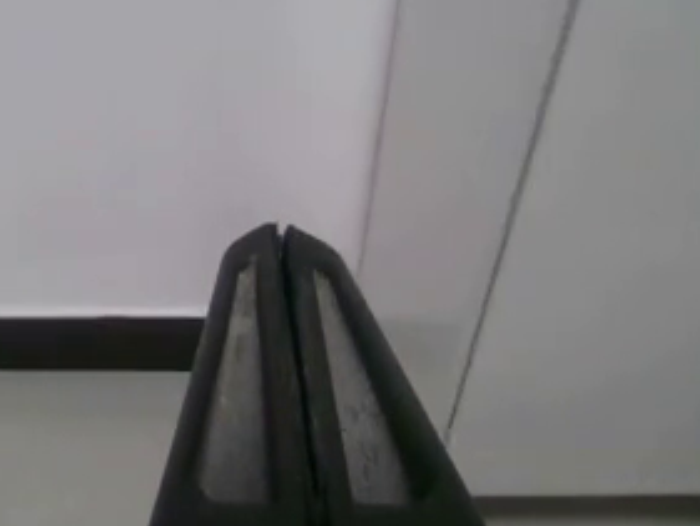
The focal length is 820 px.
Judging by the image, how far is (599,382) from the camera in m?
0.529

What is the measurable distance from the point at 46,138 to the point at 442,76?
31.0 cm

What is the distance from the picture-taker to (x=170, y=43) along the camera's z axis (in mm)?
592

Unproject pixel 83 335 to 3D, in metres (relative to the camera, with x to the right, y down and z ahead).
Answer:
(-0.242, 0.066, 0.707)

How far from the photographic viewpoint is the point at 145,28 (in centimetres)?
58.3

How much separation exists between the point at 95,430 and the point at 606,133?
492mm

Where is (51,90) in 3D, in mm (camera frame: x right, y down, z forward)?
(-228, -131, 594)

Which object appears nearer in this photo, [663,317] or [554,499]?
[663,317]

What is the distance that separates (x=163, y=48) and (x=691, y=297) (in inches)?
15.25

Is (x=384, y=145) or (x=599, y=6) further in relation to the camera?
(x=384, y=145)

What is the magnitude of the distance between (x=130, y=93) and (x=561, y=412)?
38.0cm

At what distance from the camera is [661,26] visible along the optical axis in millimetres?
385

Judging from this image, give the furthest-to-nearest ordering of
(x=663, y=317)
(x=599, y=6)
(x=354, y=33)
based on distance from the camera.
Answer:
(x=354, y=33), (x=663, y=317), (x=599, y=6)

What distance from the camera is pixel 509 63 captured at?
0.410 m

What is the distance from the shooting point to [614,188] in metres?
0.436

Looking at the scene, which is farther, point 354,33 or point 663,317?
point 354,33

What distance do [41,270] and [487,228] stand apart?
16.26 inches

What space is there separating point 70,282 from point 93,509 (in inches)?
7.71

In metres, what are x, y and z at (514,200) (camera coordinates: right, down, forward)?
(0.079, -0.030, 0.427)

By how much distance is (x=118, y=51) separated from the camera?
0.588m

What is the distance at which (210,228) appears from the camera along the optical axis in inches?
26.98

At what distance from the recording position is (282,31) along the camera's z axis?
60.5 cm

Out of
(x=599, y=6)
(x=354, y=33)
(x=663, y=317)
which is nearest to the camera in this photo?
(x=599, y=6)
